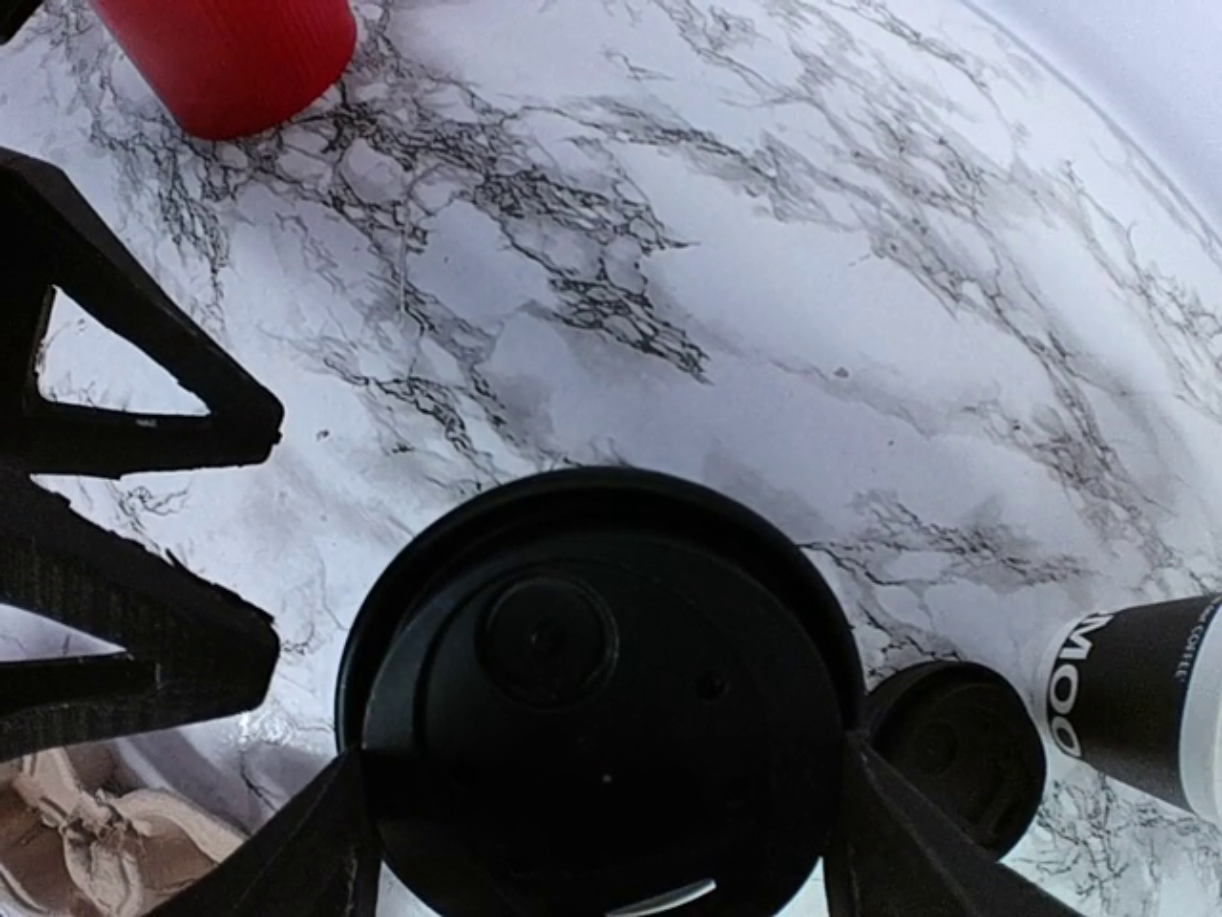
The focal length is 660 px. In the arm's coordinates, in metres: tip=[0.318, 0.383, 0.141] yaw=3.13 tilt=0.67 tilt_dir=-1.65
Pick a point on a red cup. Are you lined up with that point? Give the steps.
Red cup: pixel (235, 67)
Where the gripper would land if lowered straight down: (602, 786)
Error right in the picture ≈ -0.147 m
Error up in the picture ≈ 0.236 m
Picture right, in the arm's axes = (cos(yaw), sin(yaw)) = (cos(3.13), sin(3.13)) = (-1.000, 0.012)
Picture up, in the arm's axes = (-sin(yaw), cos(yaw)) = (-0.012, -1.000)
Move = error right × picture right + error up × picture up = -0.147 × (-1.000, 0.012) + 0.236 × (-0.012, -1.000) = (0.144, -0.238) m
Goal = tip + move = (0.318, 0.383) + (0.144, -0.238) = (0.462, 0.145) m
Length of the move = √(0.144² + (-0.238)²) = 0.278 m
Lined up (within 0.02 m)? 0.278 ≥ 0.02, so no
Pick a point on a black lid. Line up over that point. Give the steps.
Black lid: pixel (948, 725)
Where the gripper would land if lowered straight down: (602, 786)
Error right in the picture ≈ 0.127 m
Error up in the picture ≈ -0.023 m (measured parallel to the ground, though from here the point appears above the landing spot)
Picture right, in the arm's axes = (cos(yaw), sin(yaw)) = (cos(3.13), sin(3.13)) = (-1.000, 0.012)
Picture up, in the arm's axes = (-sin(yaw), cos(yaw)) = (-0.012, -1.000)
Move = error right × picture right + error up × picture up = 0.127 × (-1.000, 0.012) + (-0.023) × (-0.012, -1.000) = (-0.127, 0.025) m
Goal = tip + move = (0.318, 0.383) + (-0.127, 0.025) = (0.191, 0.408) m
Length of the move = √((-0.127)² + 0.025²) = 0.129 m
Lined up before moving (within 0.02 m)? 0.129 ≥ 0.02, so no
